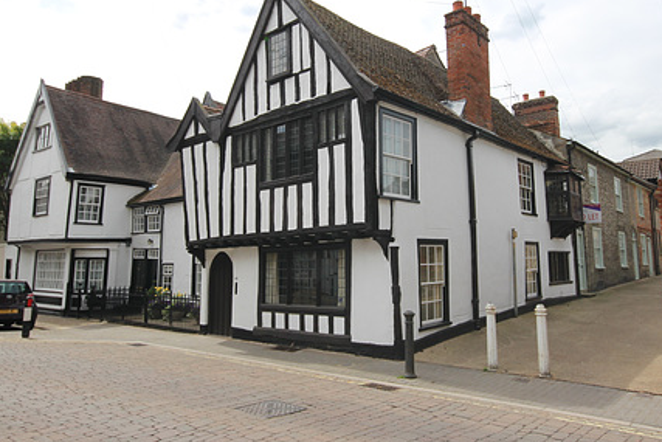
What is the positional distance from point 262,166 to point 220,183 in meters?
1.94

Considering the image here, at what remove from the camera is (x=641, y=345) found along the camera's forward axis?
36.7 ft

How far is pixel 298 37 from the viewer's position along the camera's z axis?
13.1 m

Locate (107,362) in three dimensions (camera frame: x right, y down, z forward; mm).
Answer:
(-4931, 3083, 11625)

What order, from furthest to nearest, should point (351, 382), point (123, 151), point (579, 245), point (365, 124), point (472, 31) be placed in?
point (123, 151), point (579, 245), point (472, 31), point (365, 124), point (351, 382)

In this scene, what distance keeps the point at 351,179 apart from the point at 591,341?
6729 millimetres

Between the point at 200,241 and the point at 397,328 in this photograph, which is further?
the point at 200,241

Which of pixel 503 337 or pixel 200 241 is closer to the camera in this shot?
pixel 503 337

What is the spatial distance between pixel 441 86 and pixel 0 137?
25.4 metres

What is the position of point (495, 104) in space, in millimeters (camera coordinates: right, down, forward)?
(6942, -4936, 20764)

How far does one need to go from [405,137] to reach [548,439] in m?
7.68

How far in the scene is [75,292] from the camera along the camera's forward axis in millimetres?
22820

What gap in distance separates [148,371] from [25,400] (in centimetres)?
261

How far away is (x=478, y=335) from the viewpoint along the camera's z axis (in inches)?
521

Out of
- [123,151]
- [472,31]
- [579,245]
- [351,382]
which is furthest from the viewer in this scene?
[123,151]

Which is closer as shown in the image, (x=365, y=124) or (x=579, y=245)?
(x=365, y=124)

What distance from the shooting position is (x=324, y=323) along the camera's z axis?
1267 centimetres

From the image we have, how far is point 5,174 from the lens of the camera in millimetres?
28825

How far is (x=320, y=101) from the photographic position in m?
12.4

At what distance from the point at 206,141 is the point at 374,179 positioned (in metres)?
6.90

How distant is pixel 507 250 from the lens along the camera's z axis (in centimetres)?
1605

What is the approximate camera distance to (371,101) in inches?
442

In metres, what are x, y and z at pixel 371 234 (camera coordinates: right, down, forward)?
(0.90, 0.28, 11.14)
